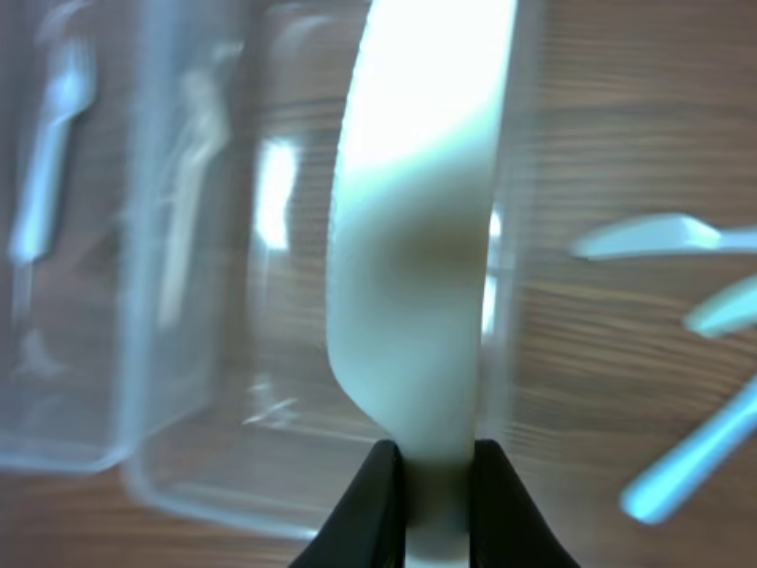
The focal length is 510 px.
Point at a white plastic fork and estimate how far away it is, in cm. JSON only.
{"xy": [70, 92], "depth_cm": 36.4}
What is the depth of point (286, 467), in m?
0.350
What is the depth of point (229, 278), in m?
0.356
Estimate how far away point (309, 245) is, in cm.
34.5
